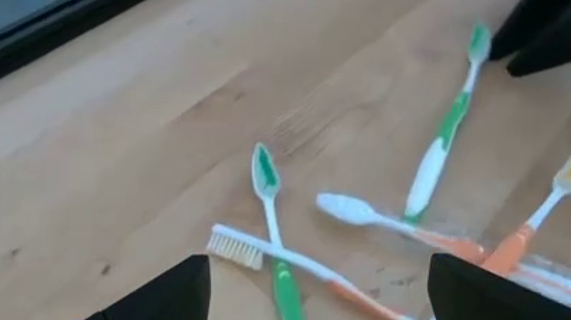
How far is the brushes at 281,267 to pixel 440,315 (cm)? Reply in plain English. In the real scene, the brushes at 281,267 and pixel 440,315 are separated by 14.1 centimeters, point to point.
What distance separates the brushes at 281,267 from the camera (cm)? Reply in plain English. The distance between the lens and the brushes at 281,267 is 23.4 centimeters.
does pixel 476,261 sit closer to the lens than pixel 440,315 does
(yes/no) No.
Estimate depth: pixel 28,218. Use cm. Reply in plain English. The picture puts pixel 28,218 at a depth of 24.9 centimeters.
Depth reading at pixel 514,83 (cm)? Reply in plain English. The depth of pixel 514,83 is 32.9 centimeters.
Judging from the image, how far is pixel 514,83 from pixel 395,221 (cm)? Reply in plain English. The vector from pixel 514,83 to pixel 395,221 has a length of 15.4 centimeters.
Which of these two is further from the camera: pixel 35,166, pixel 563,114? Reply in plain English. Between pixel 35,166 and pixel 563,114, the greater distance from the camera belongs to pixel 563,114.
